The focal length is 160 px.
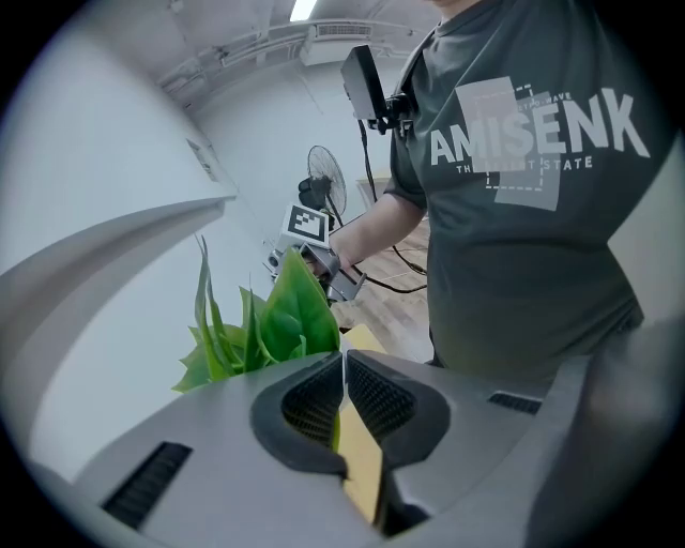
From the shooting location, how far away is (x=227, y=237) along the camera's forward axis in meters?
1.35

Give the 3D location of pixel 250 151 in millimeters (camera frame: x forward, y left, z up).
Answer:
(1760, 1282, 1710)

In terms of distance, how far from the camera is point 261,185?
2022 mm

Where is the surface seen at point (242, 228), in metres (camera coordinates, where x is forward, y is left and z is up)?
(1.818, 1.270, 0.569)

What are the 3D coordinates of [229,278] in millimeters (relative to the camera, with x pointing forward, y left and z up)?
(1033, 820, -40)

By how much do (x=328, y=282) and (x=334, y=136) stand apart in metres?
2.78

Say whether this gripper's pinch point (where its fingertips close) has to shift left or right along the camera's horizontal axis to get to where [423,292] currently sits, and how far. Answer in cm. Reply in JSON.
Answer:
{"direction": "right", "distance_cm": 71.7}

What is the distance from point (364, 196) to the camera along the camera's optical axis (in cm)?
263.2

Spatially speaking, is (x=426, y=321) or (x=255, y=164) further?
(x=255, y=164)

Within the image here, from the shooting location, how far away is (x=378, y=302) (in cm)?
147.9

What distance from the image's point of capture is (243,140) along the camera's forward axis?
165.4 centimetres

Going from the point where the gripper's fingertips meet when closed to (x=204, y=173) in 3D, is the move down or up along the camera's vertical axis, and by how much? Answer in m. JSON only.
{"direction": "up", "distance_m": 0.989}

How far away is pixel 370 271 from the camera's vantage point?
5.983ft

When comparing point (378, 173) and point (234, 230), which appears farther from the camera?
point (378, 173)

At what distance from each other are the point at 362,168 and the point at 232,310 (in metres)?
2.69

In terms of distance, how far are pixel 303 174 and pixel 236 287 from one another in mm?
1929

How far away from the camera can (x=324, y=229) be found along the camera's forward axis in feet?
0.76

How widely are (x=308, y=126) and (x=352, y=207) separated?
4.754 feet

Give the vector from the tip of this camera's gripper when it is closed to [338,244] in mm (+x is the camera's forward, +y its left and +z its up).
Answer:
(186, 15, 107)

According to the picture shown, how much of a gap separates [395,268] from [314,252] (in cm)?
162.3

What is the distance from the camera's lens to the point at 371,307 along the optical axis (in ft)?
4.81

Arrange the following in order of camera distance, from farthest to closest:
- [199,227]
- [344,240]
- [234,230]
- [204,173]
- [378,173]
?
[378,173], [234,230], [204,173], [199,227], [344,240]

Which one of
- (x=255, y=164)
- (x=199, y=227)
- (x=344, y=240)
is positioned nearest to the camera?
(x=344, y=240)

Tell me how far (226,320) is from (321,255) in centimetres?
86.7

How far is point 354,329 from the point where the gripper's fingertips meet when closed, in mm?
492

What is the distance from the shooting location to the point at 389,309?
137.5 cm

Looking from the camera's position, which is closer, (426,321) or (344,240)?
(344,240)
